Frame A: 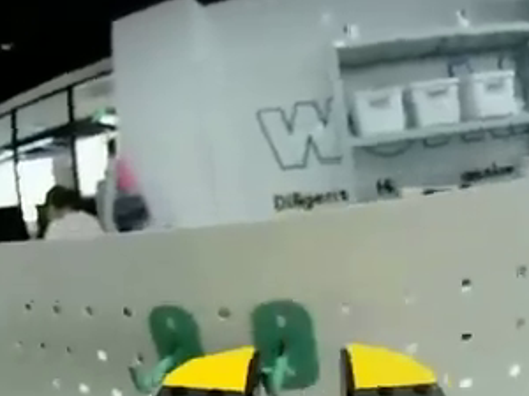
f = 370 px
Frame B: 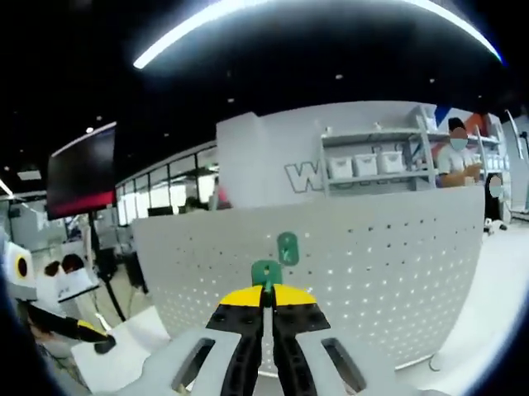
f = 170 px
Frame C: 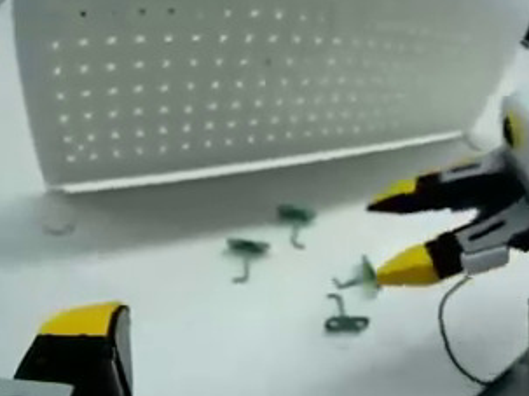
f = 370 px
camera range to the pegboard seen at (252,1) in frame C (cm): 29.8
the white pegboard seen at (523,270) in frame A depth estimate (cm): 13.0
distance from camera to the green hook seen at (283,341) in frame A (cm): 15.3
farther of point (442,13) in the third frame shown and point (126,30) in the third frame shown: point (442,13) in the third frame shown
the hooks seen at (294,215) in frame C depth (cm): 43.1
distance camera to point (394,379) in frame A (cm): 8.3
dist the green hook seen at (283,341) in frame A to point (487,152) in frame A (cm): 266.9
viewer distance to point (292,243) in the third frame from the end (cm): 14.9
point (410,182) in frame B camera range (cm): 203.5
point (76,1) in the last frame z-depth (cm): 23.9
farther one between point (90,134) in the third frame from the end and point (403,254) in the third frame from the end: point (90,134) in the third frame from the end
